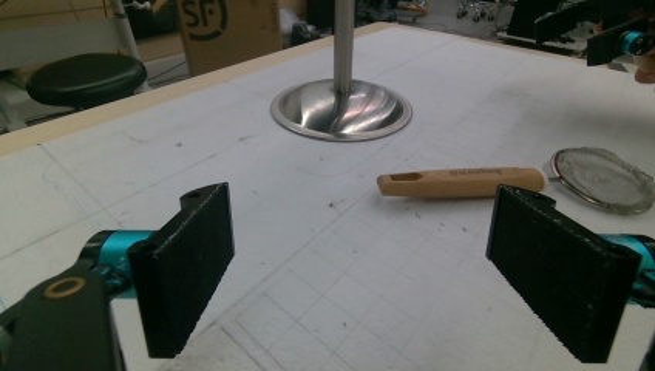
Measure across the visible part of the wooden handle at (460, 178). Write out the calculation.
Actual size ≈ 2.0 cm
Opposite edges: (460, 168), (461, 196)
Apparent size = sqrt((461 - 460)^2 + (196 - 168)^2) = 28 px
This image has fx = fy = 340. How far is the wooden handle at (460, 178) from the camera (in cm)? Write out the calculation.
Depth = focal length * actual size / apparent size = 340 * 2.0 / 28 = 24.3 cm
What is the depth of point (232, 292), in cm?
18.2
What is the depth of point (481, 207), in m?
0.239
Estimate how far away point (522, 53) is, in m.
0.539
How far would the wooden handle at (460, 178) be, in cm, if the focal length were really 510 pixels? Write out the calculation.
Depth = focal length * actual size / apparent size = 510 * 2.0 / 28 = 36.4 cm
